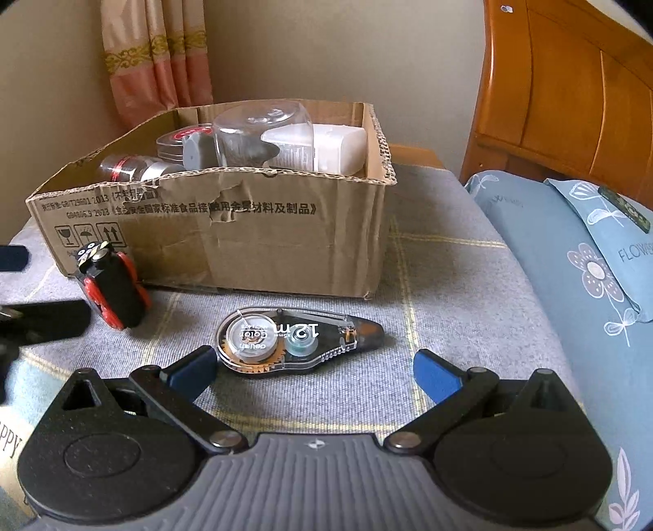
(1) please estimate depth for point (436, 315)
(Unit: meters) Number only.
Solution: 0.175
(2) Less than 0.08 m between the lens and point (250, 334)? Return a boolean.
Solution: false
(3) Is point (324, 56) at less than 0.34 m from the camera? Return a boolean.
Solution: false
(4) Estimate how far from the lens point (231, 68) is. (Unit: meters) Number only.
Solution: 0.730
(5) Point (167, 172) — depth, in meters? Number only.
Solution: 0.192
